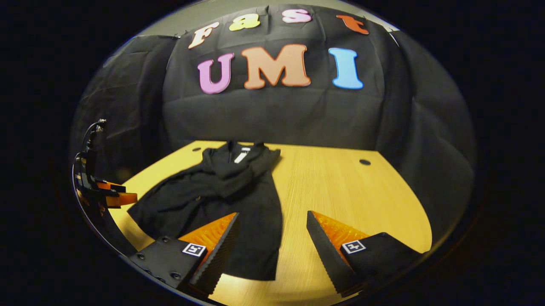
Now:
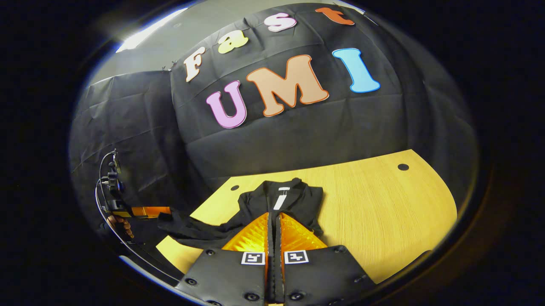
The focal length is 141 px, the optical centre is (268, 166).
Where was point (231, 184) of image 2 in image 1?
[194, 146]
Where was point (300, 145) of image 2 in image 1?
[268, 120]
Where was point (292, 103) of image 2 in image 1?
[273, 82]
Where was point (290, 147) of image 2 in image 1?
[259, 120]
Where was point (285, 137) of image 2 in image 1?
[257, 111]
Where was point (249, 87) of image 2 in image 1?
[240, 60]
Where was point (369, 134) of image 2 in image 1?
[337, 124]
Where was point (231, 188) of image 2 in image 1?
[193, 150]
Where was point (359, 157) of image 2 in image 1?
[322, 143]
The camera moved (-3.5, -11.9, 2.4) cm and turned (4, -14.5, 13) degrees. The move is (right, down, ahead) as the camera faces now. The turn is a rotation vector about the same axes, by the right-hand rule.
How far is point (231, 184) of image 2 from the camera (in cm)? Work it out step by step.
Same point in image 1: (194, 146)
Lens distortion: too large to triangulate
Depth by eye ~ 80.7 cm
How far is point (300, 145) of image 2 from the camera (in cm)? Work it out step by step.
Same point in image 1: (268, 120)
Lens distortion: too large to triangulate
Depth by eye ~ 69.1 cm
